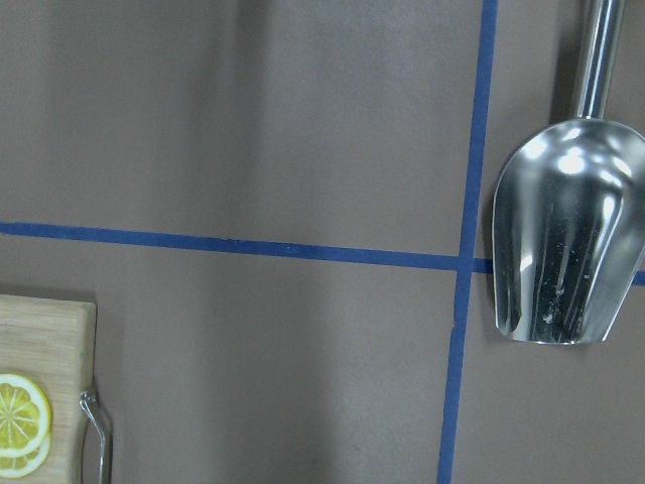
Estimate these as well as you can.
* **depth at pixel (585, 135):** 283 mm
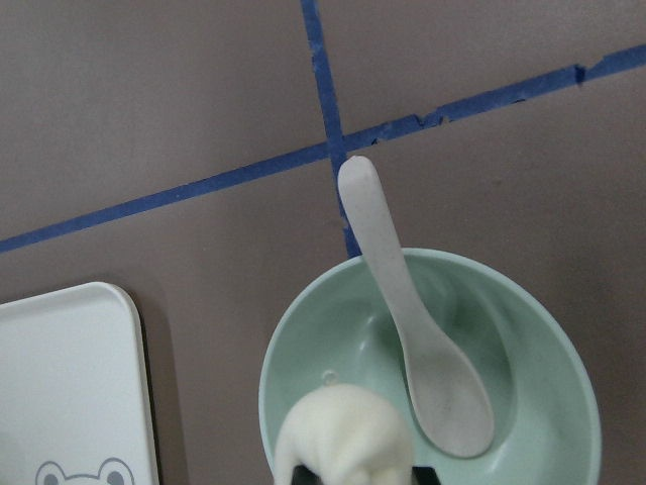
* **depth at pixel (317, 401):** 156 mm
